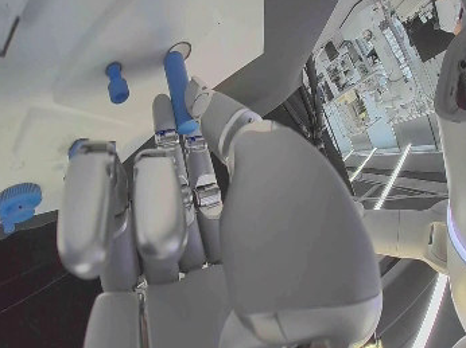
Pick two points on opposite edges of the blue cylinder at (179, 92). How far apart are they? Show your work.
True size ≈ 5.5 cm
Opposite edges: (171, 50), (188, 133)
Size in pixels = √((188 - 171)² + (133 - 50)²) = 85 px
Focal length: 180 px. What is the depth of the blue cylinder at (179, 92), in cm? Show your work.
Distance from the camera = focal length · true size / size in pixels = 180 · 5.5 / 85 = 11.6 cm
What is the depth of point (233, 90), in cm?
28.3
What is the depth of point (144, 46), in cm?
10.4
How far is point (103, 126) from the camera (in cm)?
14.2
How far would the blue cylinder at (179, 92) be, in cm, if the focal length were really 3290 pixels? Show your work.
Distance from the camera = focal length · true size / size in pixels = 3290 · 5.5 / 85 = 212.9 cm
